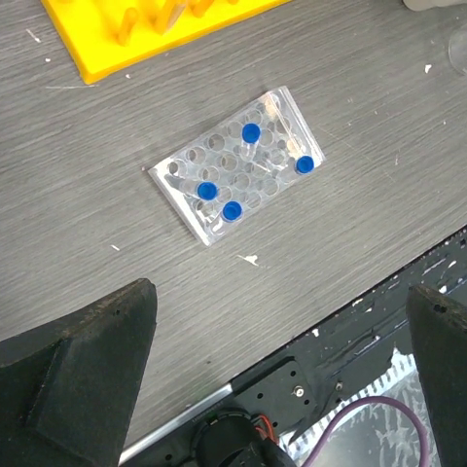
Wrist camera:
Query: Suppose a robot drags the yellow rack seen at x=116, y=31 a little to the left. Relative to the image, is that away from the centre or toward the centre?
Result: away from the centre
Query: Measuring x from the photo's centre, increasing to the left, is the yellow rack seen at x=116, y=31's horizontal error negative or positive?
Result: positive
